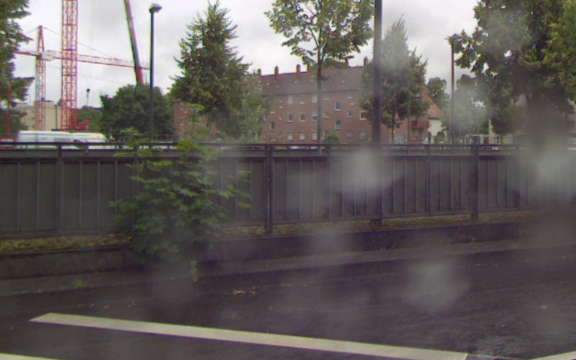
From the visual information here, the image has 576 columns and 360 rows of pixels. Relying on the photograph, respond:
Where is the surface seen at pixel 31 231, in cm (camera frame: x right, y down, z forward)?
(-233, 44, 695)

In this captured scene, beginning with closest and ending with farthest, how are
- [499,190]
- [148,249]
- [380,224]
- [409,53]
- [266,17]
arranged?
[148,249] → [380,224] → [499,190] → [266,17] → [409,53]

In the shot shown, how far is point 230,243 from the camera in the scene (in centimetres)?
759

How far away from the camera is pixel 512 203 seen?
934 cm

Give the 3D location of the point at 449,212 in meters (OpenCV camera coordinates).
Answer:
(2.06, 0.39, 8.98)

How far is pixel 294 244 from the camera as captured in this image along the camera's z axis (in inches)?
313

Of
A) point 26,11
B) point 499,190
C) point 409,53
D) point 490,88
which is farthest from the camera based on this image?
point 490,88

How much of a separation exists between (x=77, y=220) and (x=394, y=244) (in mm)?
3519

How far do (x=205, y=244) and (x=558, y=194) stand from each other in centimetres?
512

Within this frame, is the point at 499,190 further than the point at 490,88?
No

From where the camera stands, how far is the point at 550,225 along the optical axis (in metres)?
9.48

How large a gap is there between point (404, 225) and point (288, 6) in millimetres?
14173

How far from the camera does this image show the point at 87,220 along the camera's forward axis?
23.6 feet

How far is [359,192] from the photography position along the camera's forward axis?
8417 millimetres

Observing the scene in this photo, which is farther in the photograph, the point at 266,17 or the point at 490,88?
the point at 490,88

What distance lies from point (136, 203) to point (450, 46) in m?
36.5

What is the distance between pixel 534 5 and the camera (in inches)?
1530

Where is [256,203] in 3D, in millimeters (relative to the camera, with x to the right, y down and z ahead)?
(-316, 231, 7852)

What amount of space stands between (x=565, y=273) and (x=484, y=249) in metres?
1.98

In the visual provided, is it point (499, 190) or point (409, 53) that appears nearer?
point (499, 190)

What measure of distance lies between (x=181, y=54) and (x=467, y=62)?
17635 mm

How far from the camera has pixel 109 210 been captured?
23.7ft

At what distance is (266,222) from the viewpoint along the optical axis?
7.89 m
